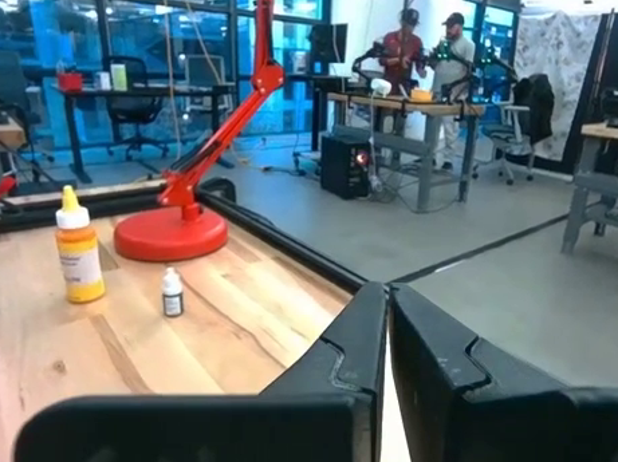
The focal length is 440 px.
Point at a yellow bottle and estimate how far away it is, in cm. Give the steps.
Position in the image: (77, 233)
Endpoints: (66, 186), (89, 302)
Span in the image = √((89 - 66)² + (302 - 186)²) = 118 px
Physical span ≈ 12.0 cm
Depth = focal length × physical span / span in the image = 440 × 12.0 / 118 = 44.7 cm
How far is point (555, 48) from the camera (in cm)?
360.8
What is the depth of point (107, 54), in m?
3.466
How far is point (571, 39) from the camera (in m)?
3.504
